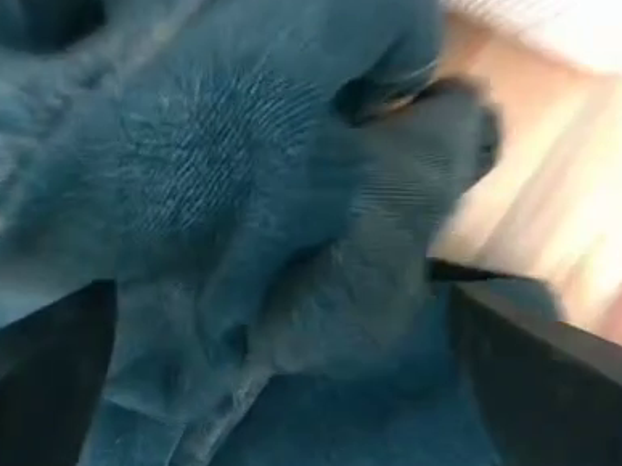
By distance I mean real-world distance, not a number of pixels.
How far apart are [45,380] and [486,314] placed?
2.93 inches

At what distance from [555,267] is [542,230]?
0.016 m

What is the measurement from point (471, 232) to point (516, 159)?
0.034m

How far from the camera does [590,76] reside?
8.53 inches

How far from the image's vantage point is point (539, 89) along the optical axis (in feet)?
0.714

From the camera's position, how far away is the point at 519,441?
92 millimetres

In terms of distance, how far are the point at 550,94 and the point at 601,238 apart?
62 millimetres

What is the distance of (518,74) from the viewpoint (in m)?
0.217

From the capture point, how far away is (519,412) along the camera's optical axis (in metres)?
0.091

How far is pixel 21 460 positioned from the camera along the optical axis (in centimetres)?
6.5

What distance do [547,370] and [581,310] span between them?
6.51 inches

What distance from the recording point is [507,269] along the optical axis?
229 millimetres

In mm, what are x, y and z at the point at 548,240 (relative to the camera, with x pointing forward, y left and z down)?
(227, -95, 3)

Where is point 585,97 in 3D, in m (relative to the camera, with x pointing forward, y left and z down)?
(0.217, -0.106, -0.053)

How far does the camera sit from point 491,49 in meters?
0.215

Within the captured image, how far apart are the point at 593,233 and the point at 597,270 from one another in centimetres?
1.5

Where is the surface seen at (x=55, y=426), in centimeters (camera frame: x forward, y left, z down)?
(7.5, 3.9, 2.9)

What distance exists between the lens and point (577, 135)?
0.722 ft
